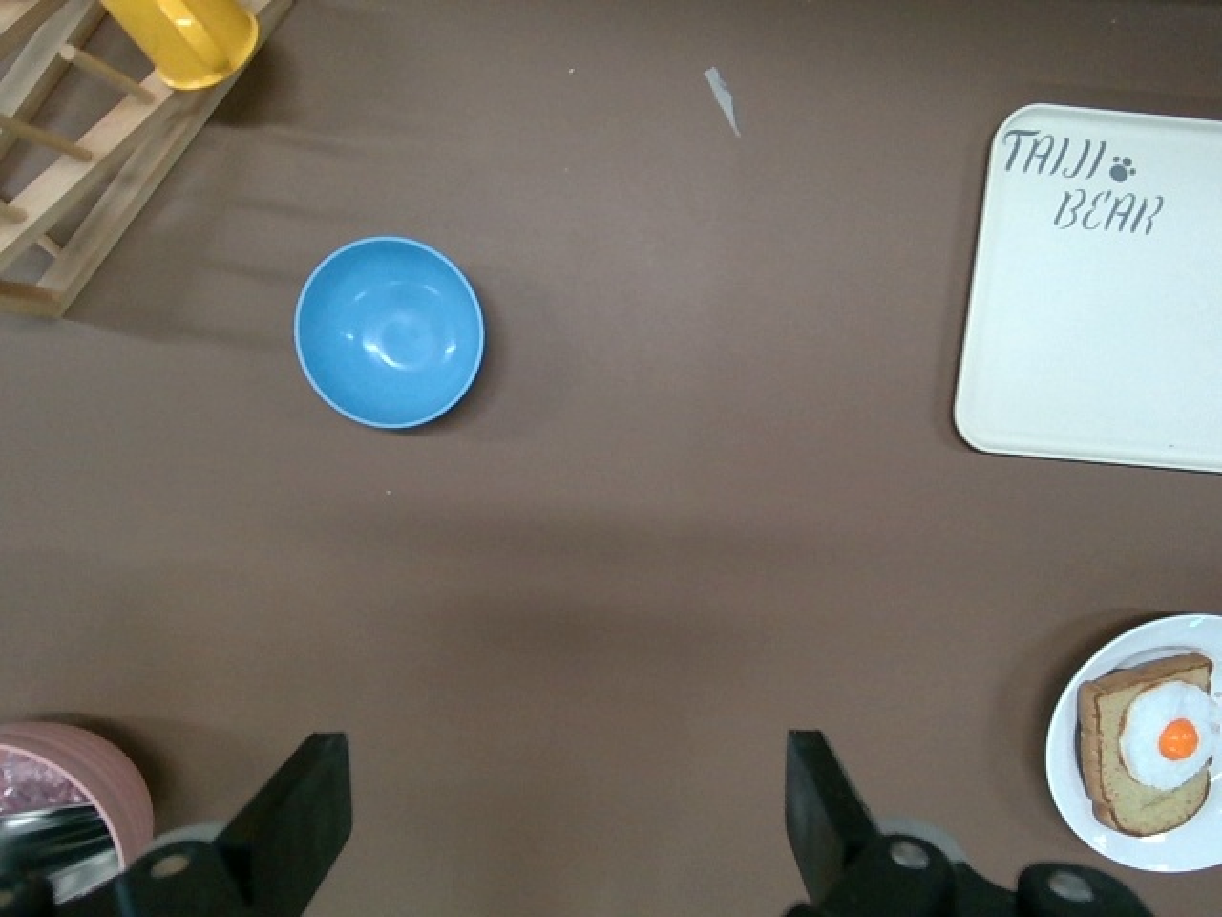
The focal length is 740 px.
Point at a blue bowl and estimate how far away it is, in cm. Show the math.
Position in the image: (388, 329)
Edges: (294, 333), (484, 333)
Size in pixels = 484 - 294 = 190 px
Actual size ≈ 13.6 cm
Depth = focal length * actual size / size in pixels = 740 * 13.6 / 190 = 53.0 cm
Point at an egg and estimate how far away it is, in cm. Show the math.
Position in the image: (1169, 736)
Edges: (1159, 787), (1180, 682)
Size in pixels = sqrt((1180 - 1159)^2 + (787 - 682)^2) = 107 px
Actual size ≈ 8.9 cm
Depth = focal length * actual size / size in pixels = 740 * 8.9 / 107 = 61.6 cm
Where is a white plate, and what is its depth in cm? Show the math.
Position in the image: (1093, 339)
Edges: (1086, 458), (1116, 112)
Size in pixels = sqrt((1116 - 1086)^2 + (458 - 112)^2) = 347 px
Actual size ≈ 26.6 cm
Depth = focal length * actual size / size in pixels = 740 * 26.6 / 347 = 56.7 cm
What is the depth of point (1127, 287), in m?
0.58
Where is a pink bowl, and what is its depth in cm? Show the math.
Position in the image: (90, 763)
Edges: (31, 722), (151, 837)
Size in pixels = sqrt((151 - 31)^2 + (837 - 722)^2) = 166 px
Actual size ≈ 12.9 cm
Depth = focal length * actual size / size in pixels = 740 * 12.9 / 166 = 57.5 cm
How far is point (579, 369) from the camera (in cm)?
58.3
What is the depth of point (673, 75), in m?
0.56
